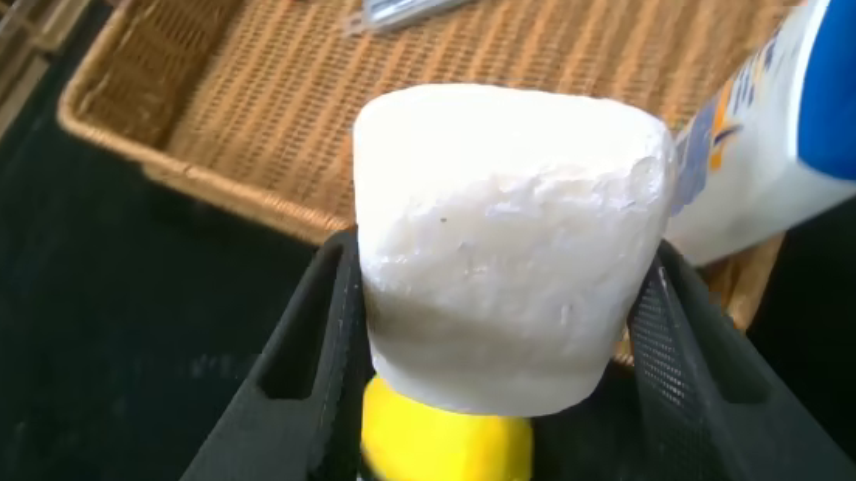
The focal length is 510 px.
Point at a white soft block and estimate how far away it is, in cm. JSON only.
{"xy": [506, 228], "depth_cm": 9.9}
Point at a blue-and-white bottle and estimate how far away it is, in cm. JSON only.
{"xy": [833, 107], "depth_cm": 10.5}
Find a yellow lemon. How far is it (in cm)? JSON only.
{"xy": [447, 456], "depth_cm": 20.0}
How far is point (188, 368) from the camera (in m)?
0.307
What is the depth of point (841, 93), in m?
0.103
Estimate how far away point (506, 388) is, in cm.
12.8
